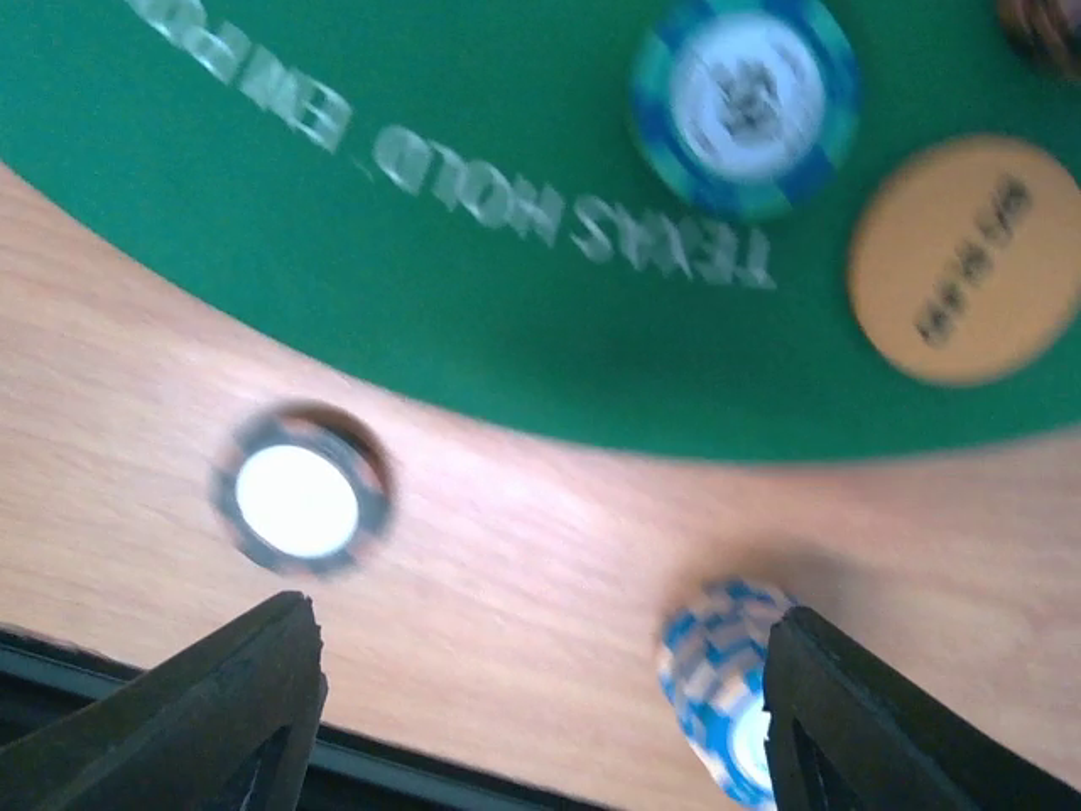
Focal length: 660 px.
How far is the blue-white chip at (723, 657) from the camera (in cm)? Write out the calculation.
Physical span ≈ 4.3 cm
Endpoints: (712, 775), (731, 581)
Apparent span = sqrt((731 - 712)^2 + (775 - 581)^2) = 195 px
Distance = focal length * physical span / apparent span = 660 * 4.3 / 195 = 14.6 cm
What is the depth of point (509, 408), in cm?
15.2
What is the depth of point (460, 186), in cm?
13.9
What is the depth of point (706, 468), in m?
0.157
